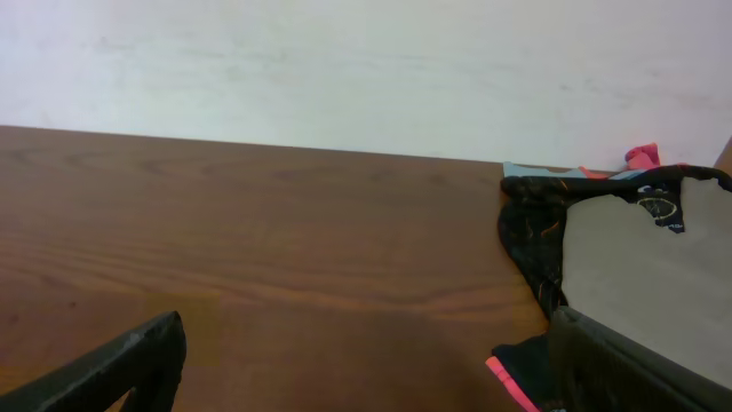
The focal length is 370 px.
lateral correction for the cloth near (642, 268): Right.
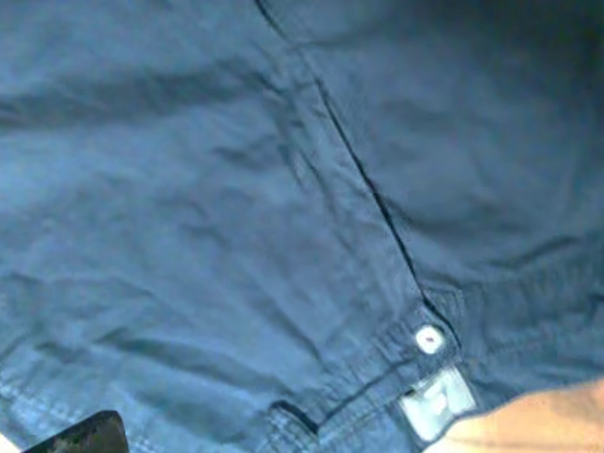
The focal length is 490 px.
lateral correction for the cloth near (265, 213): Left.
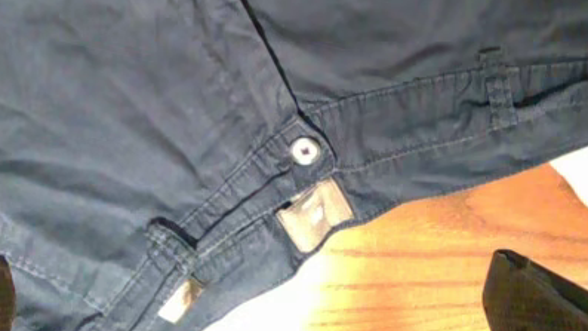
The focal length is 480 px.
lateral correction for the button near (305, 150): Right.
